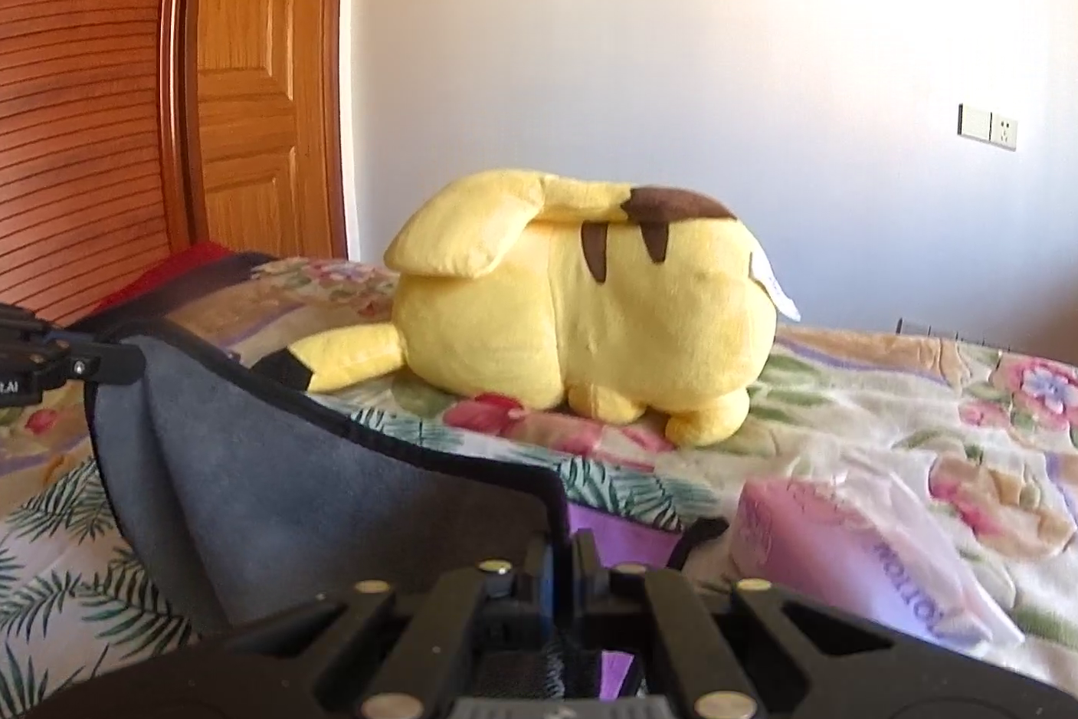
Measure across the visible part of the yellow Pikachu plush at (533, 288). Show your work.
True size ≈ 21.6 cm
Opposite edges: (517, 399), (550, 174)
Size in the image = √((550 − 517)² + (399 − 174)²) = 227 px
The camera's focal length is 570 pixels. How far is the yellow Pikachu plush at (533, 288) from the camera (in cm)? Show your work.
Depth = focal length × true size ÷ size in the image = 570 × 21.6 ÷ 227 = 54.2 cm
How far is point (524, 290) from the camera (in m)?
0.509
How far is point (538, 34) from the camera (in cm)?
132.0
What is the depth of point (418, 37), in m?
1.438
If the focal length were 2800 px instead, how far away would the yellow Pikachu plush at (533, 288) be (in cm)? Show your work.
Depth = focal length × true size ÷ size in the image = 2800 × 21.6 ÷ 227 = 266.4 cm
